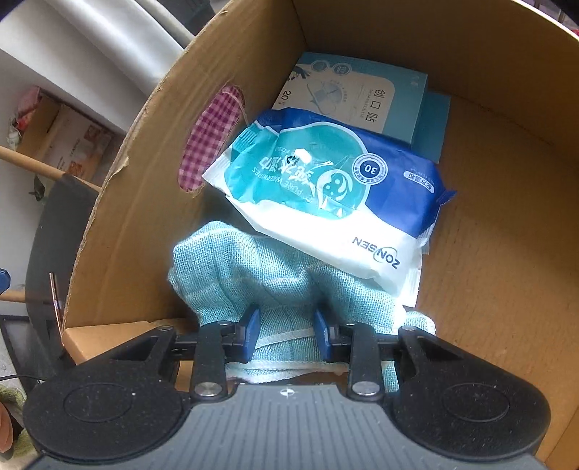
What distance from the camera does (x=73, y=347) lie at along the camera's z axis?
0.100 metres

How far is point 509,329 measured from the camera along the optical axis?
0.446 feet

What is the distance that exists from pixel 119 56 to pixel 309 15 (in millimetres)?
852

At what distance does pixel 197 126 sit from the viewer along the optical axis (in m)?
0.145

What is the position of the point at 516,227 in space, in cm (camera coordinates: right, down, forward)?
(16.7, -1.4, 14.5)

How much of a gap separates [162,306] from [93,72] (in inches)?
38.75

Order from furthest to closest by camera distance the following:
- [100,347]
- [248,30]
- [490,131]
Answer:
[490,131]
[248,30]
[100,347]

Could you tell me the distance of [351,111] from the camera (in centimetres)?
17.2

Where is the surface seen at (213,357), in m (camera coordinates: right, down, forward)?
(-0.021, 0.032, 0.072)

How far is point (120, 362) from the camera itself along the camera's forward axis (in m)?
0.060

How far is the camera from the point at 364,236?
13.7 cm

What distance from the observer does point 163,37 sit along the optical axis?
0.676 meters

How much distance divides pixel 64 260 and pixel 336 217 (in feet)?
1.656

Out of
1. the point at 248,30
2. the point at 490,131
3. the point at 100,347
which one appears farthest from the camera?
the point at 490,131

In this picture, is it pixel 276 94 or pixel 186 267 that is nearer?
pixel 186 267

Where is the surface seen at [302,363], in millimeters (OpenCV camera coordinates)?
(8, 61, 131)

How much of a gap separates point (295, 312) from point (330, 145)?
10.0cm

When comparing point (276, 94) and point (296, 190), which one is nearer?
point (296, 190)

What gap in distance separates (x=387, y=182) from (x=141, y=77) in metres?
0.980

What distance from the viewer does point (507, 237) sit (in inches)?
5.76

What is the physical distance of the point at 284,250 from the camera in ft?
0.487

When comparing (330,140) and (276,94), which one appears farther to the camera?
(276,94)
